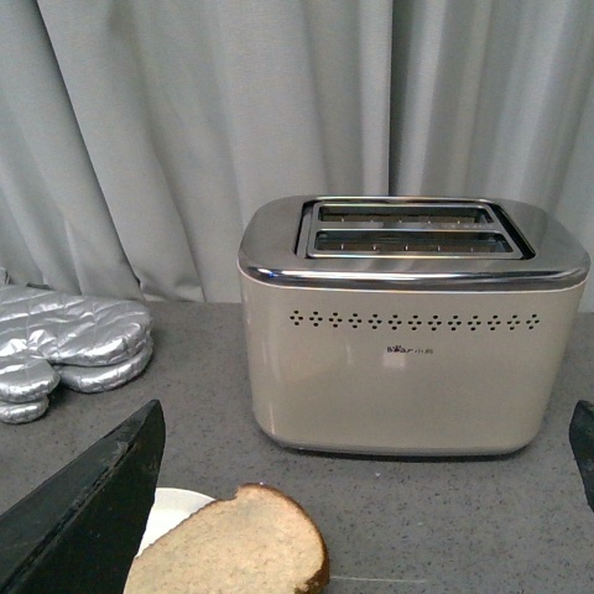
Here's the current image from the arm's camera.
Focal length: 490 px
What translation, in mm, carries the fingertip point onto the bread? Express it along the camera axes: x right, y down, z forward.

(-48, 135, 220)

Hey, could you tell me where the toaster sits relative to the gripper camera? Give me x, y, z in mm, with the axes defined as x right, y down, z forward.

(62, 12, 336)

